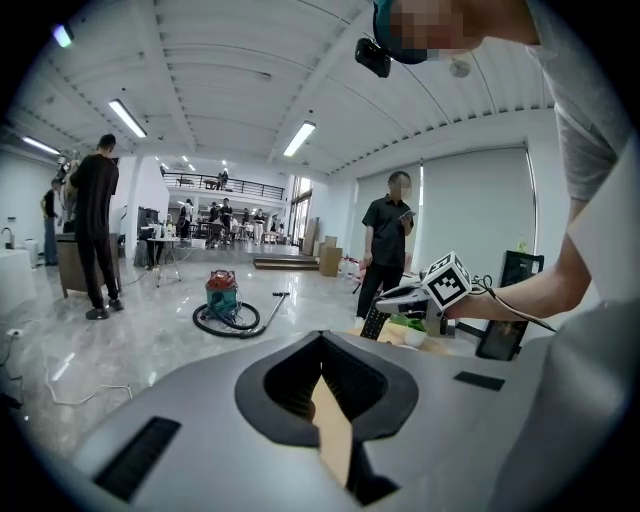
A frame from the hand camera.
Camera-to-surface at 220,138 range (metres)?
2.4m.
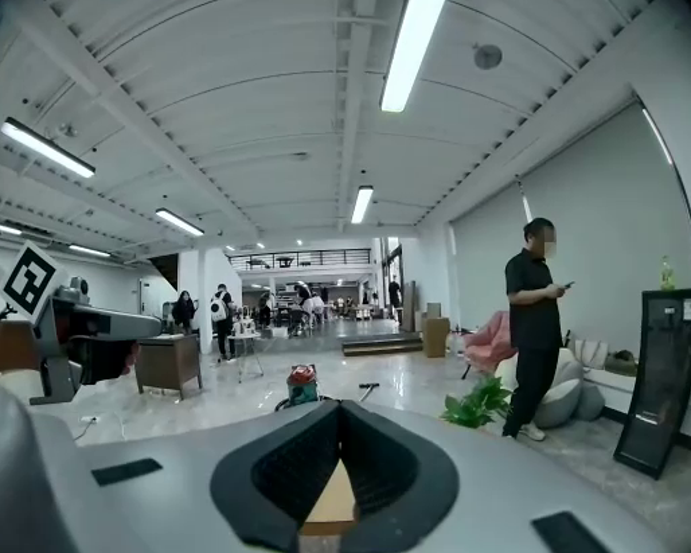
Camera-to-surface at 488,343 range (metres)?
2.2m.
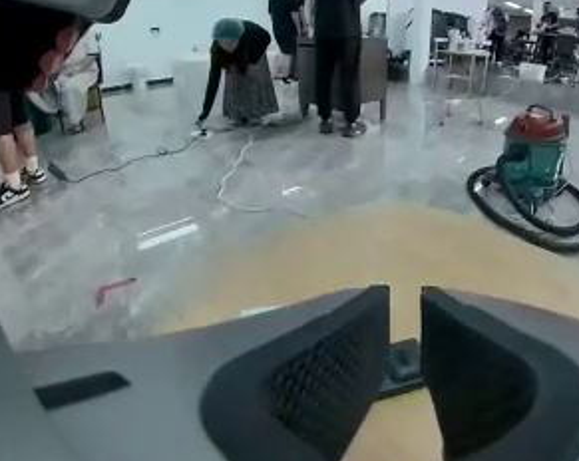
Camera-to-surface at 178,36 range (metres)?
5.0m.
